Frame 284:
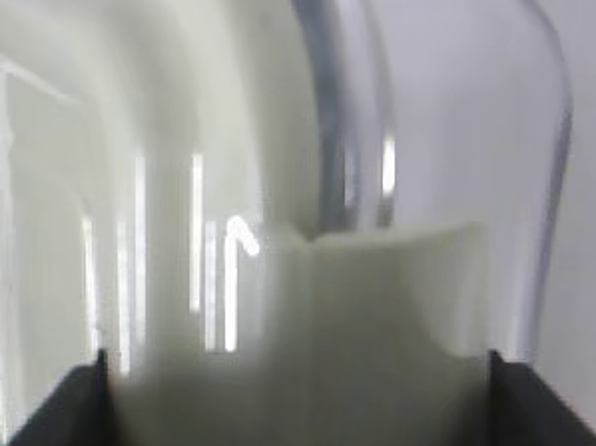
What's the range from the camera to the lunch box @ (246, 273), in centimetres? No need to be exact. It's about 9cm away.
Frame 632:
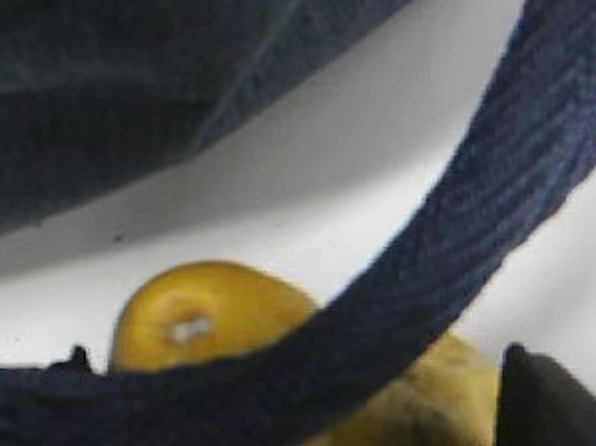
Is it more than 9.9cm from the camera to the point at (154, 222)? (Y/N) Y
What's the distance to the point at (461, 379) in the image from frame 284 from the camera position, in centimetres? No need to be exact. The depth is 10cm.
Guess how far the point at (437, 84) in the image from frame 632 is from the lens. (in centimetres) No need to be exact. The point at (437, 84) in the image from frame 632 sits about 22cm away.
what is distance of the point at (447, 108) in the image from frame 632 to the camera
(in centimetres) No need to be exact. Close to 22cm.
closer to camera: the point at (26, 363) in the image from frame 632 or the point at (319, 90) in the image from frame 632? I'd say the point at (26, 363) in the image from frame 632.
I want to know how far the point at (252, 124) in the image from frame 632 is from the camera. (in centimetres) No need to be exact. Close to 22cm.
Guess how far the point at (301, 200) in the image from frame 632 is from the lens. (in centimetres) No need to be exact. It's about 21cm away.
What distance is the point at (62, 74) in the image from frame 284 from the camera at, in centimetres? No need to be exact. Maybe 11cm.
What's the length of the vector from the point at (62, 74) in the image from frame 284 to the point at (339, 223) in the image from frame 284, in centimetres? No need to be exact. Around 4cm.
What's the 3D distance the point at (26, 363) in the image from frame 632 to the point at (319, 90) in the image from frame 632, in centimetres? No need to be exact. About 9cm apart.
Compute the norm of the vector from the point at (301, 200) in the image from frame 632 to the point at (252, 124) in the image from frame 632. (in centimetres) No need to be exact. I'd say 2cm.
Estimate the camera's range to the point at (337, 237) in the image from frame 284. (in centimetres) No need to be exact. 9cm, roughly.
